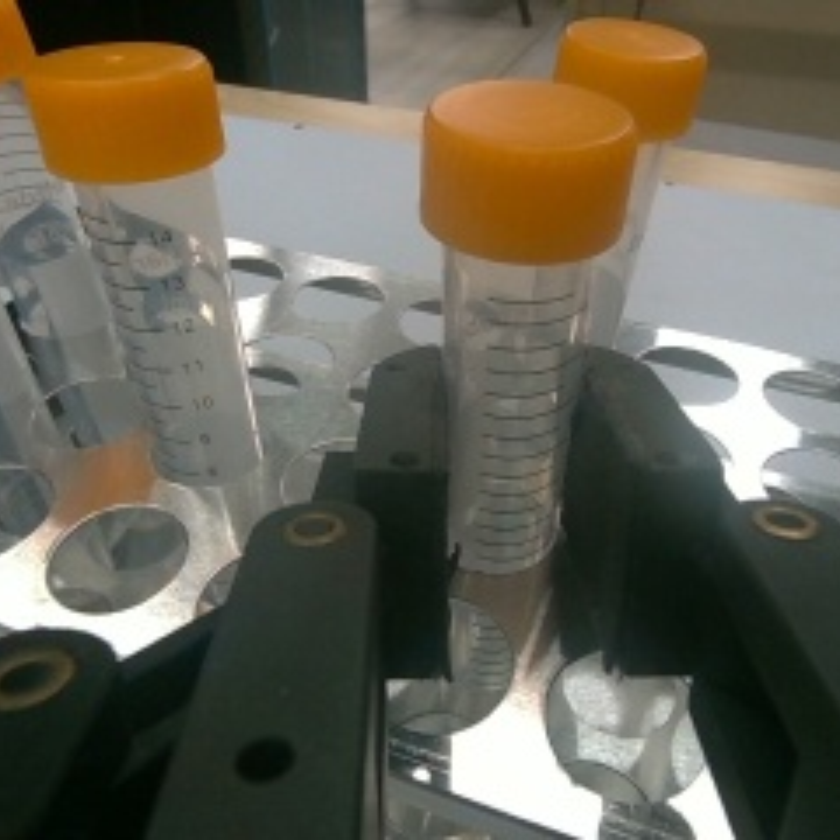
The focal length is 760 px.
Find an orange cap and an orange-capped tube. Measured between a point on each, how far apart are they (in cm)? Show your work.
Orange cap: at (628, 61), depth ≈ 10.2 cm
Orange-capped tube: at (509, 215), depth ≈ 6.2 cm
Gap in the image plane ≈ 3.7 cm
Depth gap = 10.2 - 6.2 = 4.0 cm
Distance = √(gap in the image plane² + depth gap²) = √(3.7² + 4.0²) = 5.4 cm
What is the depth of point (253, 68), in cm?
150.8
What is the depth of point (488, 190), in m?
0.06
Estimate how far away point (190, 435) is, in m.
0.11
